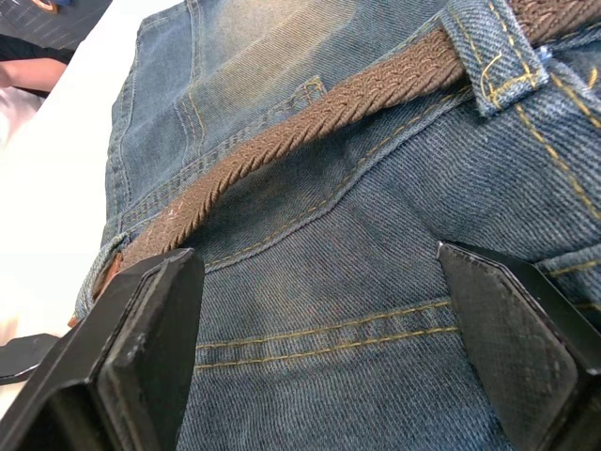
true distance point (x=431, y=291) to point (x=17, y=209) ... 15.8 in
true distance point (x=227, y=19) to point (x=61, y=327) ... 8.5 in
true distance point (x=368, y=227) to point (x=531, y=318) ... 2.1 in
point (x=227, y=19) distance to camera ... 9.7 in
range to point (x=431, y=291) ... 3.8 in
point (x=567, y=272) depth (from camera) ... 2.9 in
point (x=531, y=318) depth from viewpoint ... 2.5 in
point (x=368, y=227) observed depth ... 4.4 in
